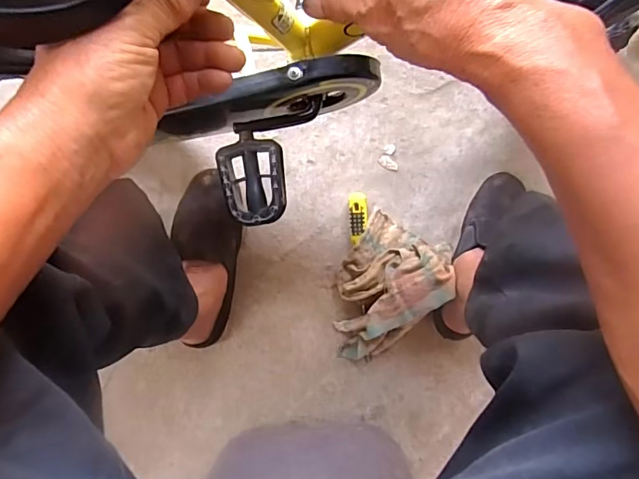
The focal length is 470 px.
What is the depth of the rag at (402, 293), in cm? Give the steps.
Edges: (375, 207), (375, 355)
Real size ≈ 21.1 cm
Size in the image = 355 - 207 = 148 px
Distance = focal length · real size / size in the image = 470 · 21.1 / 148 = 67.0 cm
